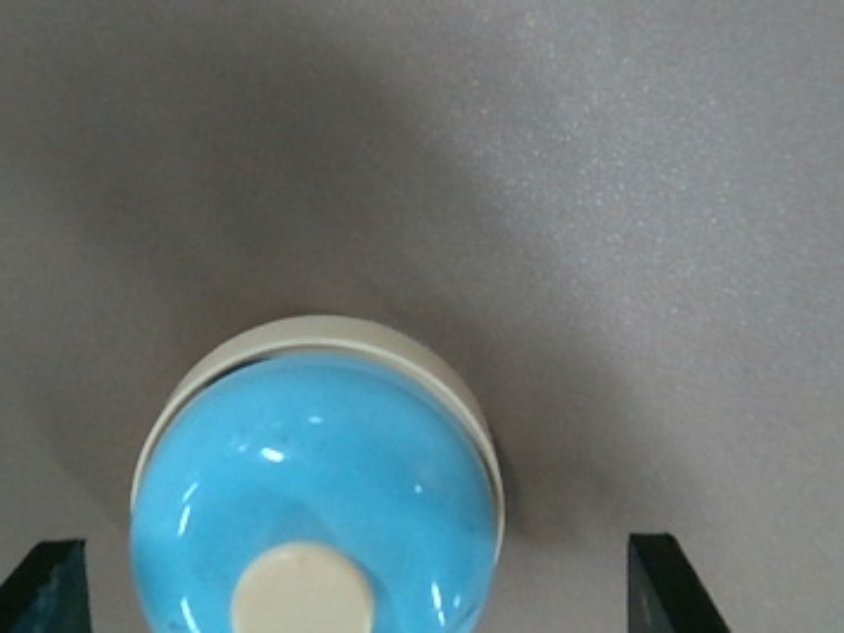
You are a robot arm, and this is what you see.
Prompt: Tell me how far the end effector's fingertips are from the bell. I need it in m. Reply in plain English.
Response: Something like 0.042 metres.

